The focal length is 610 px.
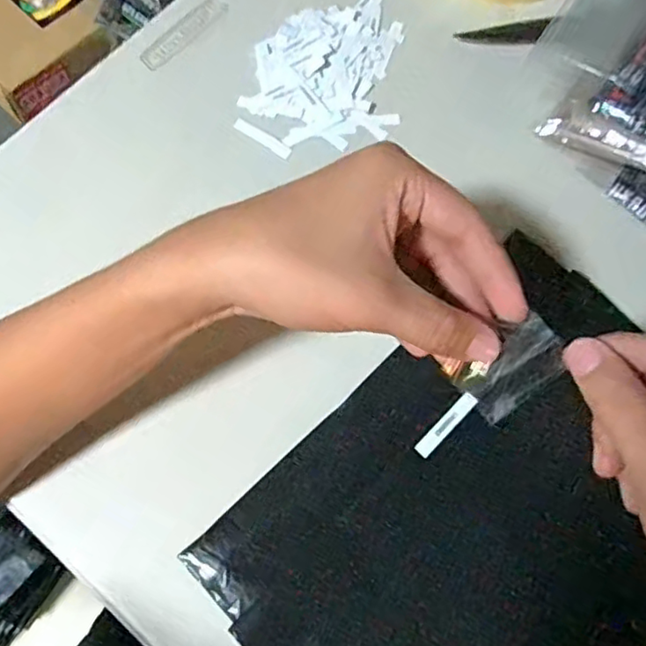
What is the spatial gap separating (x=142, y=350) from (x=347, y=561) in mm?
152

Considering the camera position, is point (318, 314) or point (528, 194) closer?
point (318, 314)

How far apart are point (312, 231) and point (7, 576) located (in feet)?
2.760

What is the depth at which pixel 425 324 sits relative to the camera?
25.0cm

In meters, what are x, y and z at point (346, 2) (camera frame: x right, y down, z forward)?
(0.016, -0.232, 0.450)

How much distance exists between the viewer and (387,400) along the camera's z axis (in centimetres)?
34.6

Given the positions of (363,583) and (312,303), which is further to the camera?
(363,583)

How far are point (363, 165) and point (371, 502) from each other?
17.6 centimetres

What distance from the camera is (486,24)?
0.450m

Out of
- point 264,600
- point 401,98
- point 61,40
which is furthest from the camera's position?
point 61,40

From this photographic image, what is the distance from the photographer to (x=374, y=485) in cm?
32.8

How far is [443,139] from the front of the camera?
1.402 ft

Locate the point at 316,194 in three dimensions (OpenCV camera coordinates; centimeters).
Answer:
(-0.3, -5.1, 24.9)

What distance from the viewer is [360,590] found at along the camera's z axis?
12.37 inches

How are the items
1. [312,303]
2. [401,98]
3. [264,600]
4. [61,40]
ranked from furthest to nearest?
[61,40], [401,98], [264,600], [312,303]

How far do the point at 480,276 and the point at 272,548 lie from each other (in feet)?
0.561

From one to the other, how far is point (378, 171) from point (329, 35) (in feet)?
0.755

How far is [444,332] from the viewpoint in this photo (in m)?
0.251

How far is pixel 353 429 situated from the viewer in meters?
0.339

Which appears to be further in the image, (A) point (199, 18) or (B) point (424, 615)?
(A) point (199, 18)

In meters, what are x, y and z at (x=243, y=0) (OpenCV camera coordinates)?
(-0.058, -0.232, 0.443)

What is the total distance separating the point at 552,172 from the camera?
425 mm

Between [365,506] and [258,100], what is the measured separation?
0.273 metres
